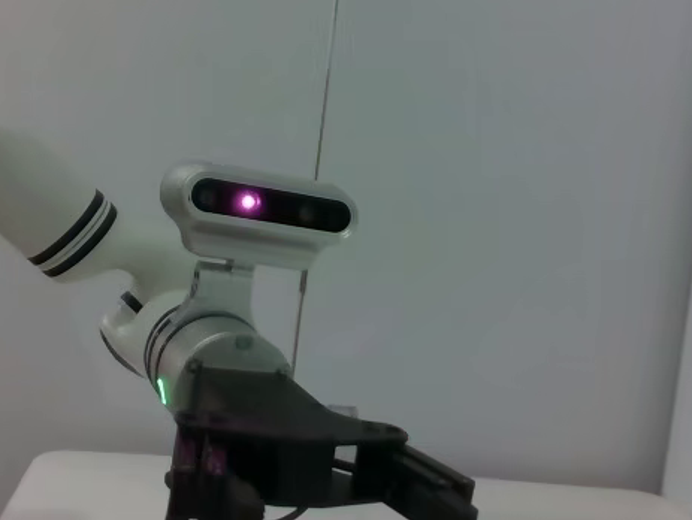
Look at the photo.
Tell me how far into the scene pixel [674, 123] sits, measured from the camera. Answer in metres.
Around 0.856 metres.

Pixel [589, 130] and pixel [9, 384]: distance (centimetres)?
It's about 56.9 centimetres.

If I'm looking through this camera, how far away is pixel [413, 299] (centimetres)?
It's 83.8 centimetres away.

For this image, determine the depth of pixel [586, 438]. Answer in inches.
35.0 inches or so.

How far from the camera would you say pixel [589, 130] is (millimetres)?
Approximately 843 millimetres.

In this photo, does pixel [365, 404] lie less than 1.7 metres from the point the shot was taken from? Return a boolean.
True

